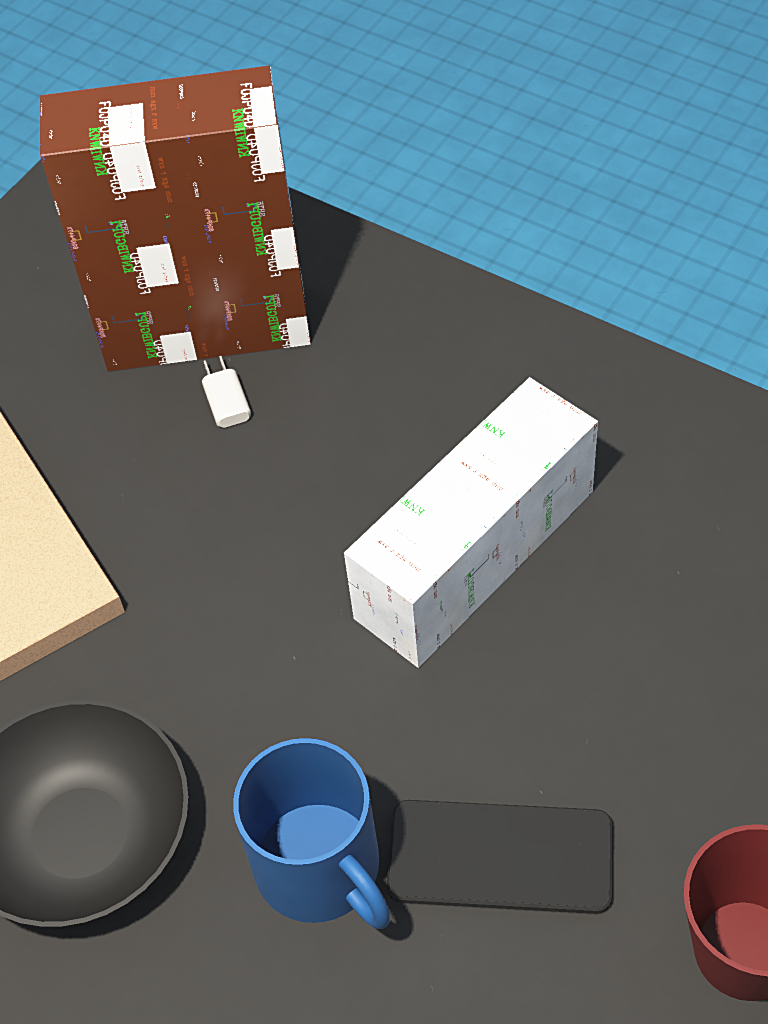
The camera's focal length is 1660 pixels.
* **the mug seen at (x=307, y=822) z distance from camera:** 107.8 cm
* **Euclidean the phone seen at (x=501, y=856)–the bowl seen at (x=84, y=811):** 27.5 cm
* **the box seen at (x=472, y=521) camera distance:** 110.2 cm
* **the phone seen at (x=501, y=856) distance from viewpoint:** 105.2 cm
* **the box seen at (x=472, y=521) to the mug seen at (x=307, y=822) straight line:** 22.4 cm
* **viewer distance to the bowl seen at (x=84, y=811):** 109.1 cm
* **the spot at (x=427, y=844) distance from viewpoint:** 106.0 cm
